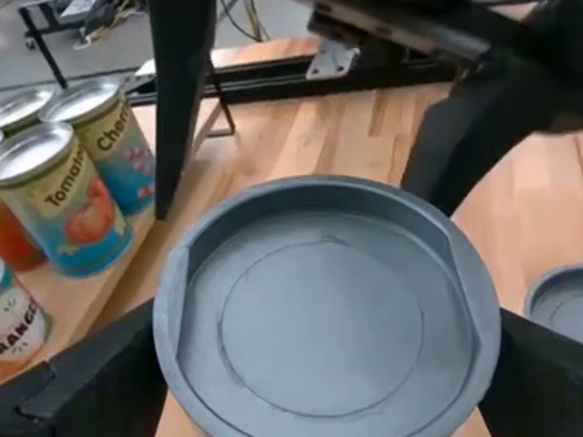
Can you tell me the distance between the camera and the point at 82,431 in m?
0.06

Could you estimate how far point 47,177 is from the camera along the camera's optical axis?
325mm

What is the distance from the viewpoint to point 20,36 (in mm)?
4258

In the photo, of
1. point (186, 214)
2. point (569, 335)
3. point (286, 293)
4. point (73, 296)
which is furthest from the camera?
point (186, 214)

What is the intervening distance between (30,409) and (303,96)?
58.1cm

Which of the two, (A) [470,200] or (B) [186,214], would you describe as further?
(B) [186,214]

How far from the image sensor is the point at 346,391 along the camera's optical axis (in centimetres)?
8.8

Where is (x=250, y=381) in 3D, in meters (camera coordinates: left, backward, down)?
(0.008, -0.090, 0.030)

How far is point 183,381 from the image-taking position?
84 mm

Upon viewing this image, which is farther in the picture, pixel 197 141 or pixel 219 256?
pixel 197 141

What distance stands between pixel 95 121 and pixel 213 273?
307 mm

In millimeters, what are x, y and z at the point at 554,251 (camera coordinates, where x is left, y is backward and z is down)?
(-183, -355, 23)

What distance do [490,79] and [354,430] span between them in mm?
116

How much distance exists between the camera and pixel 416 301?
9.8 cm

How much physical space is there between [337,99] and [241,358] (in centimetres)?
52.5

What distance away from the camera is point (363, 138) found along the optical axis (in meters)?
0.52

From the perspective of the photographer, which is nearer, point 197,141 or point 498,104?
point 498,104

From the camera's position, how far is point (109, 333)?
8.3 cm

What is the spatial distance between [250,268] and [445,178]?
80mm

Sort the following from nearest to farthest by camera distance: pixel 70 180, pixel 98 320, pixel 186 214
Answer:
pixel 70 180 → pixel 98 320 → pixel 186 214

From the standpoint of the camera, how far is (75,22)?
386.2cm

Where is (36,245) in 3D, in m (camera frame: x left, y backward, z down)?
(0.200, -0.384, 0.021)

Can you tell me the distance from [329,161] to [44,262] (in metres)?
0.28
